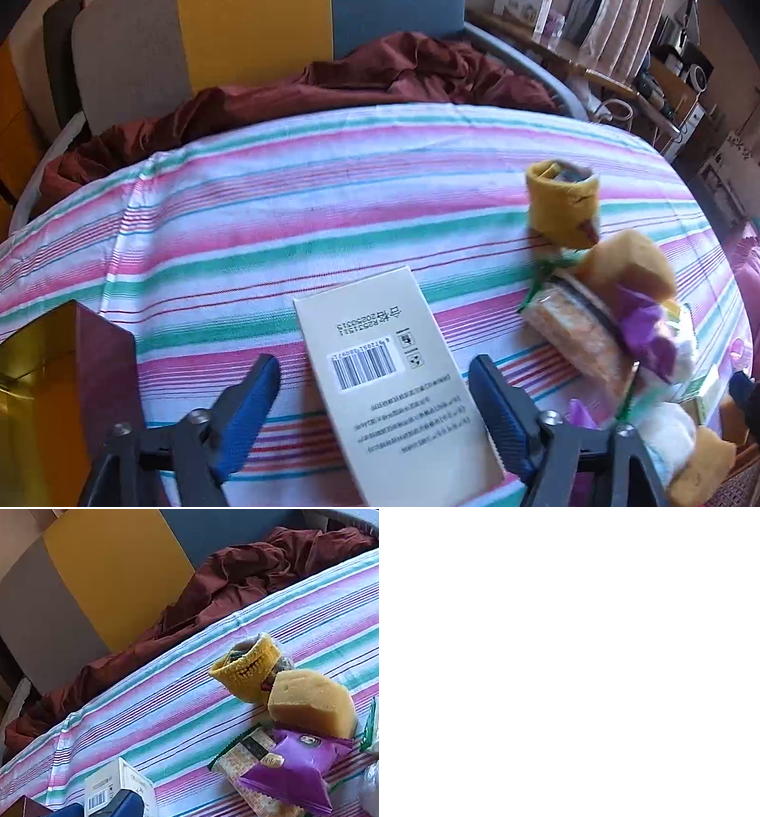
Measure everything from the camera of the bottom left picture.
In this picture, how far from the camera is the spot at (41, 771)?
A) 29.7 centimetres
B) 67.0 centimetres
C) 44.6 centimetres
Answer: C
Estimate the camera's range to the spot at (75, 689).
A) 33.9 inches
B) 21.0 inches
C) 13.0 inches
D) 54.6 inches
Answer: B
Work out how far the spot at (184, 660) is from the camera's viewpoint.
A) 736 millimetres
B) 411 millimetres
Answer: B
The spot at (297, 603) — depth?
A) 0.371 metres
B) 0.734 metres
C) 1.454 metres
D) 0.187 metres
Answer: A
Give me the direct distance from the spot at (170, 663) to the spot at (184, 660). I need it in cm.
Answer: 3.0 centimetres
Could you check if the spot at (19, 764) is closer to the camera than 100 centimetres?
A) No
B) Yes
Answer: B
